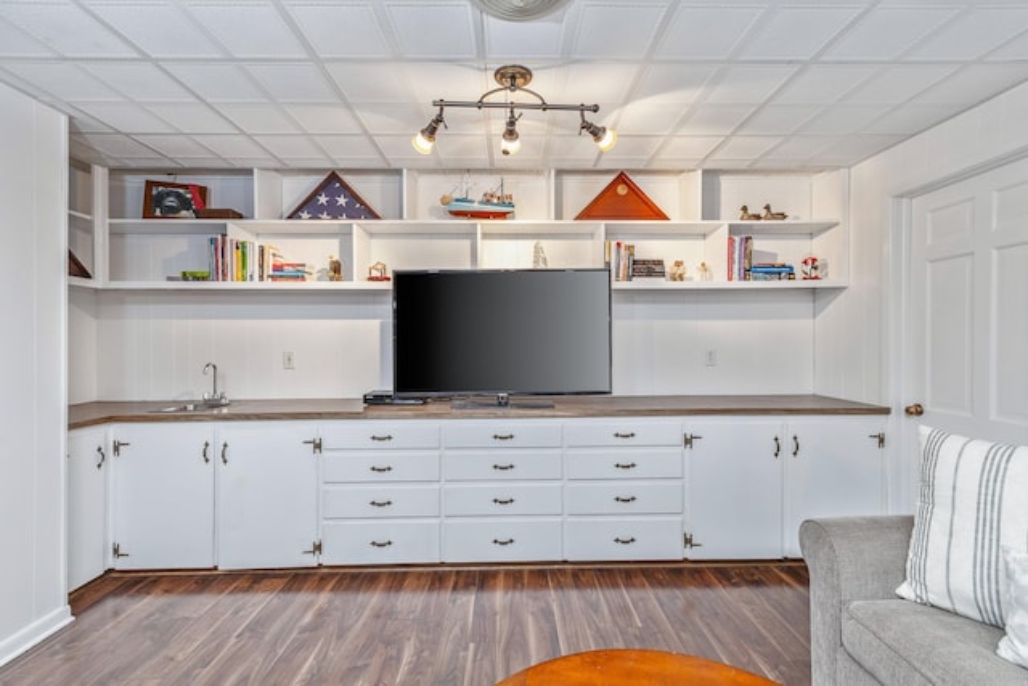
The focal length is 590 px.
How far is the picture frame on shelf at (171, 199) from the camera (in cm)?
354.9
